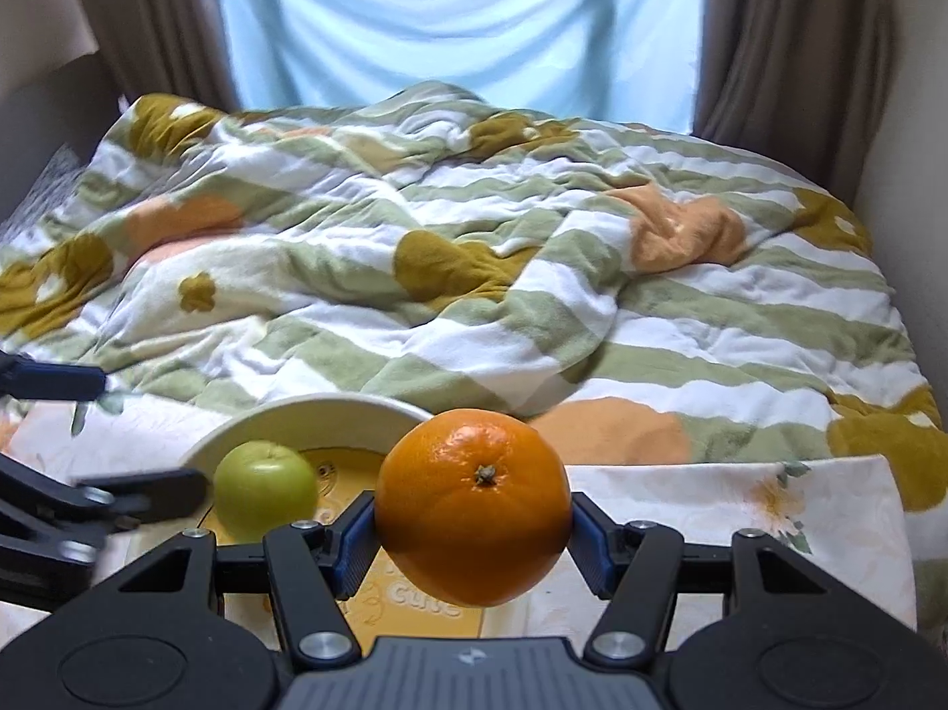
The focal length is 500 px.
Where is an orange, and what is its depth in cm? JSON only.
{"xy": [471, 495], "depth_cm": 11.0}
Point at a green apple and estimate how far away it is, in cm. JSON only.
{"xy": [263, 483], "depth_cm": 18.9}
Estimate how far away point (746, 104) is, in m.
0.874
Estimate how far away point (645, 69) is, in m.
1.023
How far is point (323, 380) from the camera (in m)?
0.522
